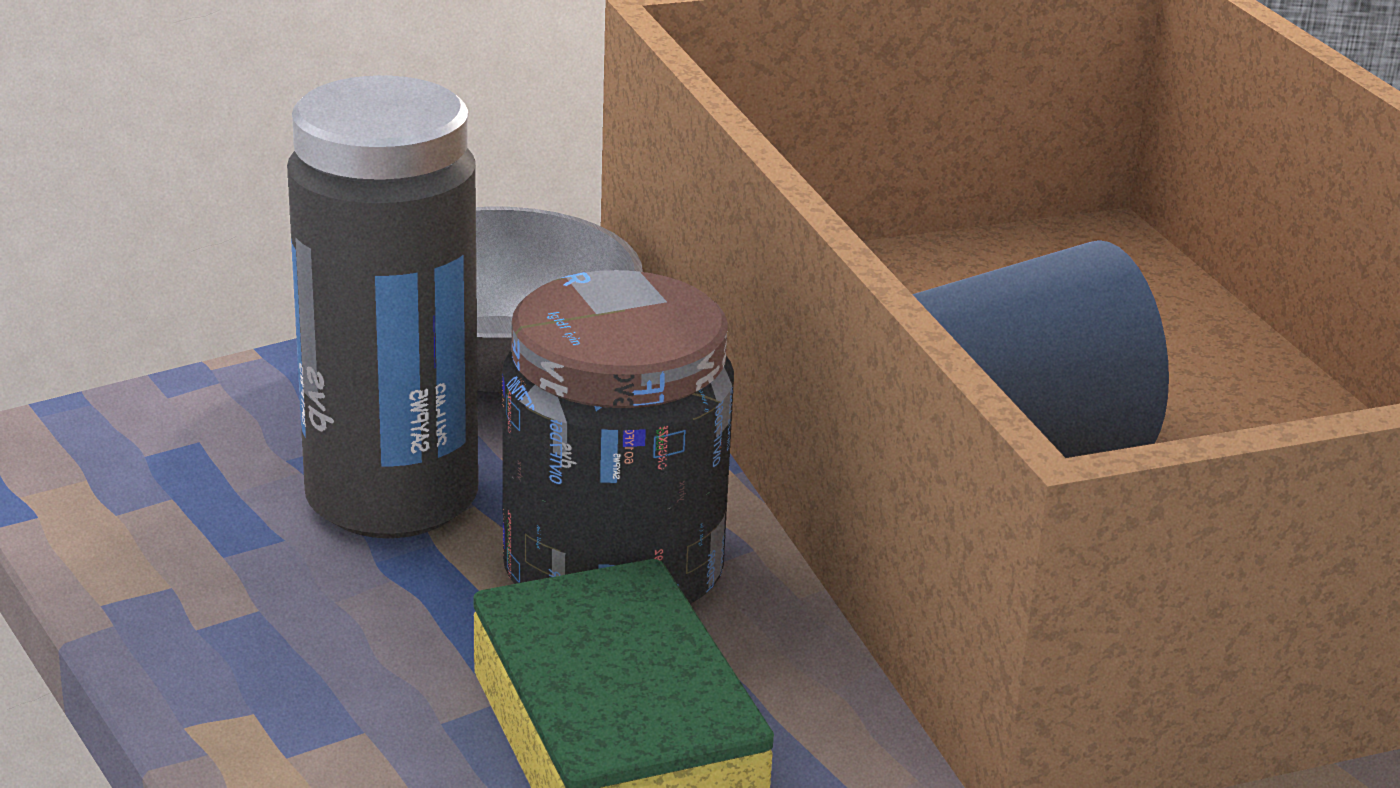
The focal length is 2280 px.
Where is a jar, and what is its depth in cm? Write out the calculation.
Location: (616, 429)
Edge pixels: (607, 566), (623, 270)
Size in pixels = √((623 − 607)² + (566 − 270)²) = 296 px
Real size ≈ 9.8 cm
Depth = focal length × real size ÷ size in pixels = 2280 × 9.8 ÷ 296 = 75.5 cm
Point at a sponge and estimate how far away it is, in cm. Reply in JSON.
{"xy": [615, 684], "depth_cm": 66.5}
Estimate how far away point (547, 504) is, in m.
0.72
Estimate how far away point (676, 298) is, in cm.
73.5
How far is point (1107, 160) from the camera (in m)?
1.02
